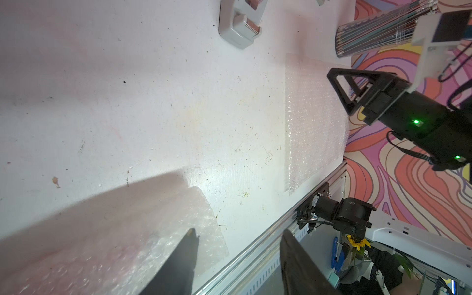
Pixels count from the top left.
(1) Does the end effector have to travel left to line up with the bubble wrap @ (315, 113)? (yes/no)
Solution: No.
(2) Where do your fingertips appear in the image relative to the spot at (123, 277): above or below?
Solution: Above.
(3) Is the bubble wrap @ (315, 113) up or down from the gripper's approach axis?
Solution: Down.
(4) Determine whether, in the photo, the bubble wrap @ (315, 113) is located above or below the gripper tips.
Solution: Above.
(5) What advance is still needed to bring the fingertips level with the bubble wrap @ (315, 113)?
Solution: 38.6 centimetres.
